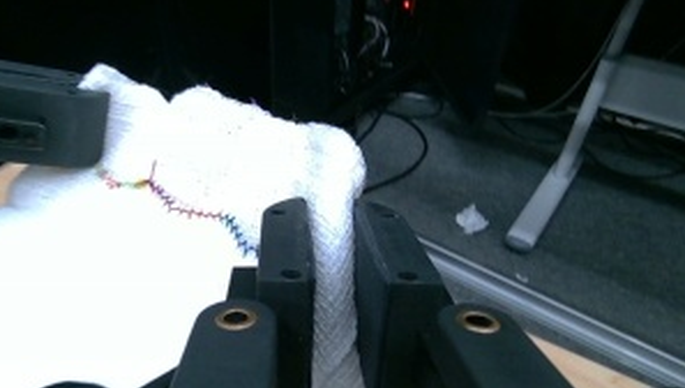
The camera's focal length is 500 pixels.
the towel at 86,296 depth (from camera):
117mm.
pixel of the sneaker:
Sneaker not visible.
